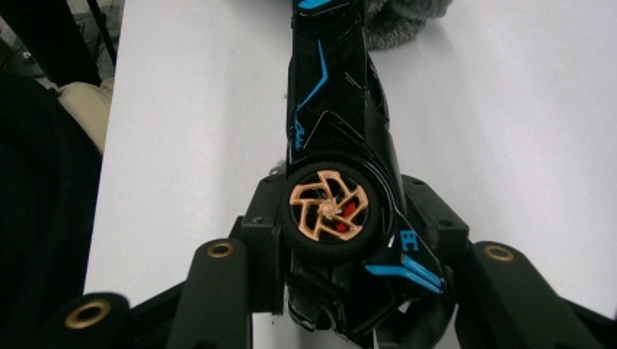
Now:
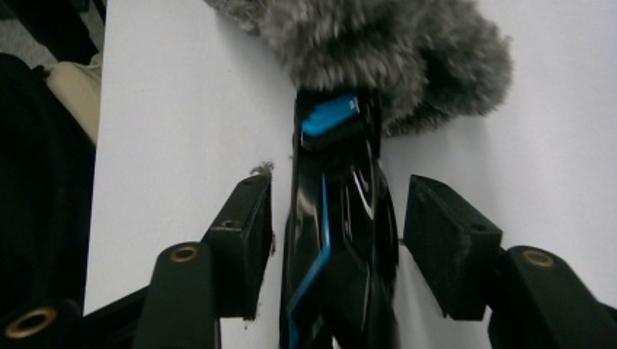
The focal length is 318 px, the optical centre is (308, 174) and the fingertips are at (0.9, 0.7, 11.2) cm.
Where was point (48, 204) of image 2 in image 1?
[53, 200]
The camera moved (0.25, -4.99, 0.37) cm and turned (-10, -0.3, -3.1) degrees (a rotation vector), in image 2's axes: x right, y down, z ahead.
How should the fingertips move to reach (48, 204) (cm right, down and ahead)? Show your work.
In image 1: (53, 200)
Lens distortion: small
Corrected for the turn = (53, 200) rotated by (10, 0.3, 3.1) degrees = (55, 131)
Parallax in y = 131 - 204 = -73 px
Pixels from centre = 131 - 174 = -43 px
Depth = (focal length * move down - pixels from centre * move ahead) / parallax = (318 * (-4.99) - (-43) * 0.37) / (-73) = (-1586.82 - (-15.91)) / (-73) = -1570.91 / (-73) = 21.5 cm
Right of the camera ≈ -17.8 cm
Down from the camera ≈ 2.1 cm
From the fingertips = (right, down, depth) - fingertips = (-17.8, 2.1, 21.5) - (0.9, 0.7, 11.2) = (-18.7, 1.4, 10.3) cm
Would the fingertips close on that exact spot? no
